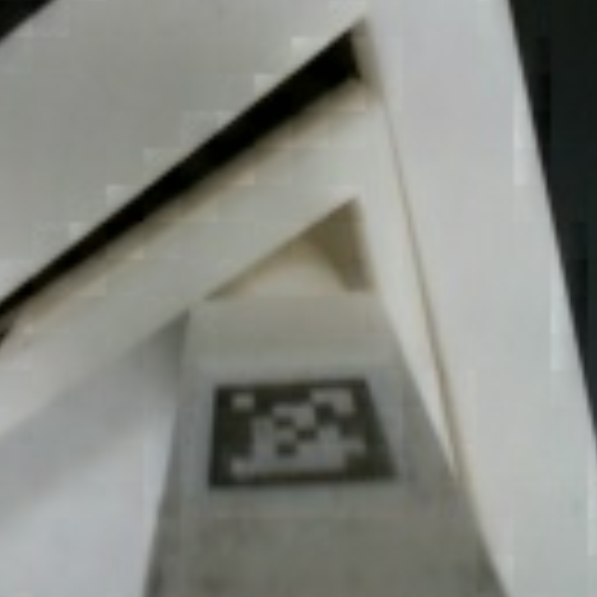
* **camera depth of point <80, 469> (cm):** 14
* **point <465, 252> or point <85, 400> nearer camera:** point <465, 252>
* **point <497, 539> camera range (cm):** 12
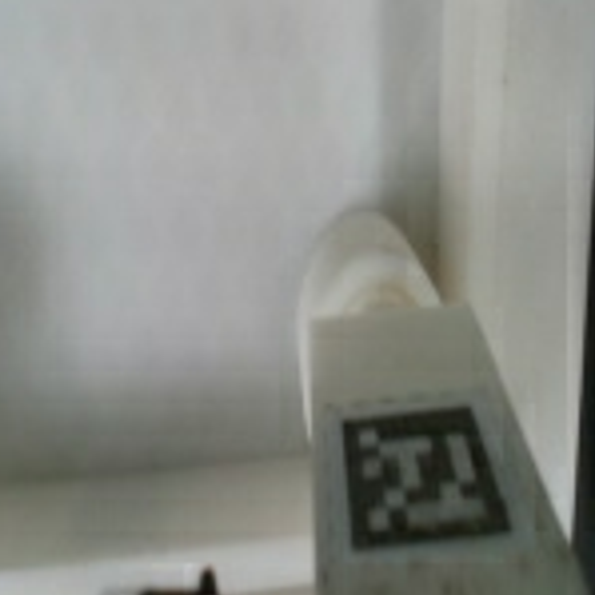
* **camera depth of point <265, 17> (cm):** 15
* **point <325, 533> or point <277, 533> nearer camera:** point <325, 533>
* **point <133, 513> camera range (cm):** 15
